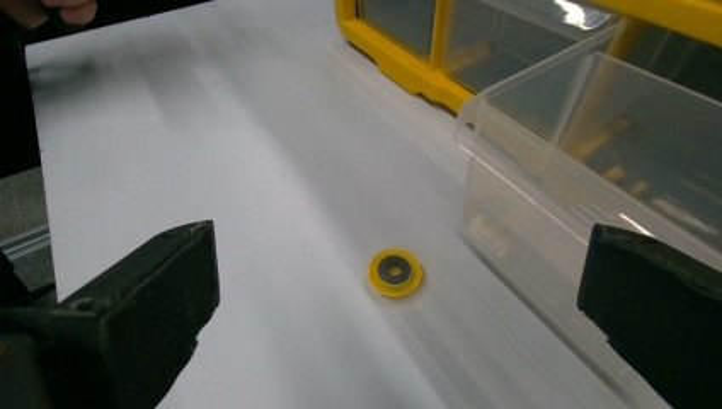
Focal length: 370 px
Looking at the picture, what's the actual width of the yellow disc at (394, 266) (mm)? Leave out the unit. 29
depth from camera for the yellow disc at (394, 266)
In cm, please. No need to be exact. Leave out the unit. 21
